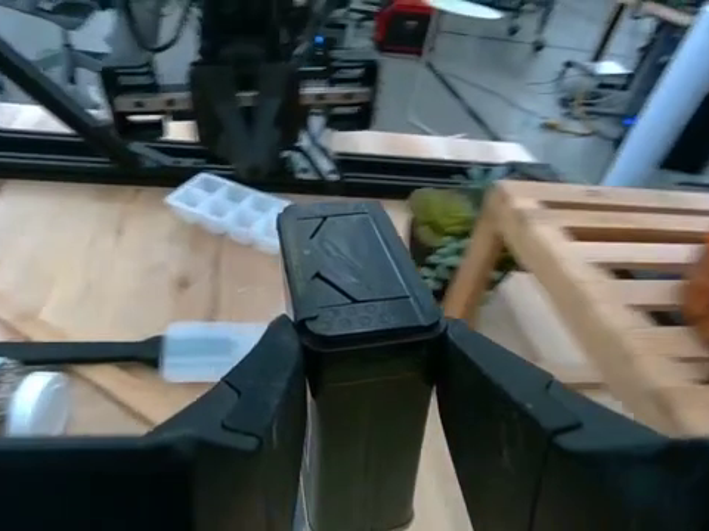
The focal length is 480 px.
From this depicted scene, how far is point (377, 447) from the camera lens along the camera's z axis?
110mm

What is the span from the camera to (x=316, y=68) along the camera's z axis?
0.322 meters

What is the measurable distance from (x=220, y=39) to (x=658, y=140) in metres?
2.119

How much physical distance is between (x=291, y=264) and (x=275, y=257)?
1.123 ft

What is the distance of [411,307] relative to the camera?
99mm

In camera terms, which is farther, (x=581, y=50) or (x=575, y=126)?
(x=581, y=50)

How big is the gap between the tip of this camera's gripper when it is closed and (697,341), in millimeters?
141

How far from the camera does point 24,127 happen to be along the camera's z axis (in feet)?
1.753

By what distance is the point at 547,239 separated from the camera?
0.737 ft

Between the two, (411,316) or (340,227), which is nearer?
(411,316)

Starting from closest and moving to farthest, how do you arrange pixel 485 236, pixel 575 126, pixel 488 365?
pixel 488 365 → pixel 485 236 → pixel 575 126

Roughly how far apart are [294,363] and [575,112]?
363.7cm

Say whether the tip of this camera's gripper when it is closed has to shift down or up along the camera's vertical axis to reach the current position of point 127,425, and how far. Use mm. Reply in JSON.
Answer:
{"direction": "down", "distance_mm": 81}

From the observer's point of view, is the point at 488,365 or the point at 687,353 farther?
the point at 687,353

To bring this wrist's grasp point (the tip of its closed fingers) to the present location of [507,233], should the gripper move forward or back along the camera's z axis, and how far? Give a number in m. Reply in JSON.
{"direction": "forward", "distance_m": 0.144}

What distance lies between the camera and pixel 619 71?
333.7cm

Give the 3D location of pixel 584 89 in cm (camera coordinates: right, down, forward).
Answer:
(154.1, -118.8, 333.4)

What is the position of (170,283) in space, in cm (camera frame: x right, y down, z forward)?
(-15.4, 1.6, 39.4)

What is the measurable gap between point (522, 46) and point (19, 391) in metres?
4.869

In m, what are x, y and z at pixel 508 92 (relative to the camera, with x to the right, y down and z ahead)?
(1.066, -1.206, 3.418)

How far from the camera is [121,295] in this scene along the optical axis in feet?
1.231

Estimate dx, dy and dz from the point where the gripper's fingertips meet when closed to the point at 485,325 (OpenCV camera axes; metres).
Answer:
(0.108, 0.033, 0.316)

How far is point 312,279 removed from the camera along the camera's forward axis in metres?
0.105

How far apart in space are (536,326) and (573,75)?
143.09 inches

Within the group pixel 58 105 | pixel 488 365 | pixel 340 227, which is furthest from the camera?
pixel 58 105

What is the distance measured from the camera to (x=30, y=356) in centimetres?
30.2

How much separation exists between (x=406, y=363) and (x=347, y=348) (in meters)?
0.013
